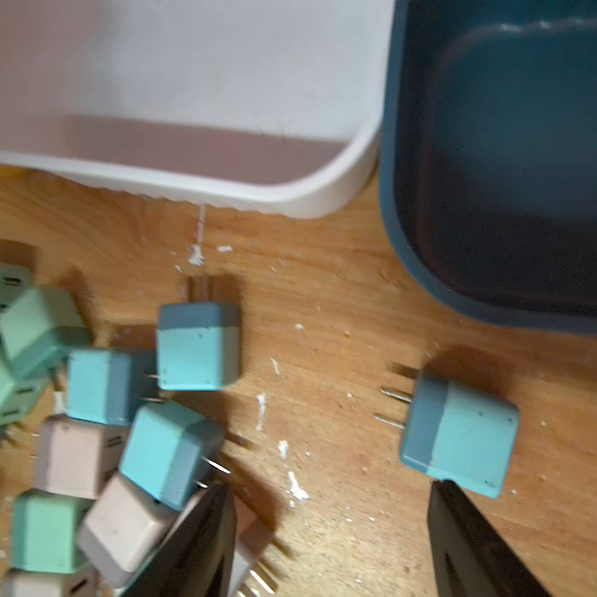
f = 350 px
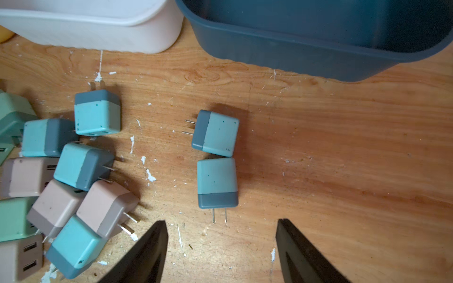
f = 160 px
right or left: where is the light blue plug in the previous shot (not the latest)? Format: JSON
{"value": "left"}
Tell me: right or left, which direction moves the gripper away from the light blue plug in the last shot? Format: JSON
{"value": "right"}
